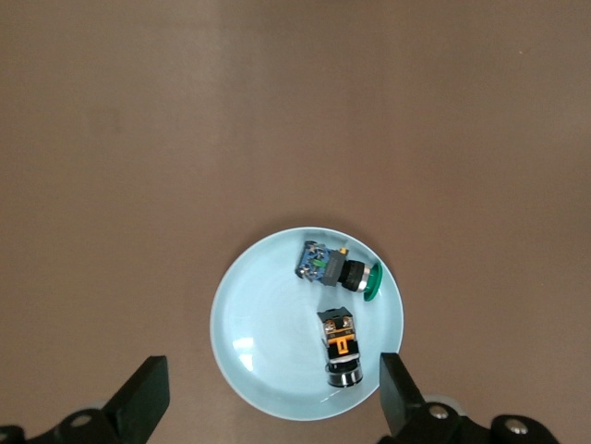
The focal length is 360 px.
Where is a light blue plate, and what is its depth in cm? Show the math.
Position in the image: (268, 323)
Opposite edges: (258, 409), (353, 237)
Size in the image = √((353 − 258)² + (409 − 237)²) = 196 px
Real size ≈ 18.6 cm
Distance from the camera = focal length × real size ÷ size in the image = 360 × 18.6 ÷ 196 = 34.2 cm
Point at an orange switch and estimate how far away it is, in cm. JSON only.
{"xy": [339, 346], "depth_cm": 32.6}
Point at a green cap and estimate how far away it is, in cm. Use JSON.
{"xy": [337, 269], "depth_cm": 32.9}
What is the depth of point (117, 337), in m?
0.338
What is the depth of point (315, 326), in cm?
35.5
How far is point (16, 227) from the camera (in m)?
0.328
